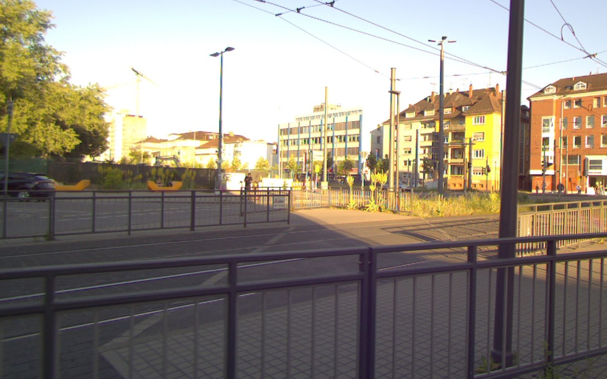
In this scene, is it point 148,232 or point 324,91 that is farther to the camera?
point 324,91

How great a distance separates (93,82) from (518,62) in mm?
57938

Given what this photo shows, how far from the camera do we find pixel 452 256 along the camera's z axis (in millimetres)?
7525

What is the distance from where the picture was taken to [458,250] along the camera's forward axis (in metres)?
8.14

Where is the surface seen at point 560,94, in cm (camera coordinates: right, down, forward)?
(4537, -1607, 7406)

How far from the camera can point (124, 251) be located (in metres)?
8.11

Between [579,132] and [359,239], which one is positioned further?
[579,132]

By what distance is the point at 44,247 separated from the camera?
27.5 feet

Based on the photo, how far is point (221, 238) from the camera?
31.3 feet

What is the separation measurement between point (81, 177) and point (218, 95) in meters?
16.5

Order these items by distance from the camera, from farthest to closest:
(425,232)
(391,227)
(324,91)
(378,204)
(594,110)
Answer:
(594,110)
(324,91)
(378,204)
(391,227)
(425,232)

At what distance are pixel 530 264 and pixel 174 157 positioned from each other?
52.2m

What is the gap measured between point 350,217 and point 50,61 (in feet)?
170

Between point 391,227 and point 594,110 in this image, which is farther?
point 594,110

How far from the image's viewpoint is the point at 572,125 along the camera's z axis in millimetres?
72562

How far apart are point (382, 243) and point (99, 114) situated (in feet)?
178

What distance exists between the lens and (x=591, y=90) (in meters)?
70.1

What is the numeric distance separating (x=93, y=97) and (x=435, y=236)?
5209 cm

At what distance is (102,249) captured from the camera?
8.13 metres

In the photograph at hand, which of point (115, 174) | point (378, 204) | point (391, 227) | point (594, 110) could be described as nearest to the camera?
point (391, 227)

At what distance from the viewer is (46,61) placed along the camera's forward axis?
181ft

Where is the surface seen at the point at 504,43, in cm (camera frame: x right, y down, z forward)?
(140, -97, 295)

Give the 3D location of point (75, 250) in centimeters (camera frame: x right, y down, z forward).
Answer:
(-377, 98, 810)
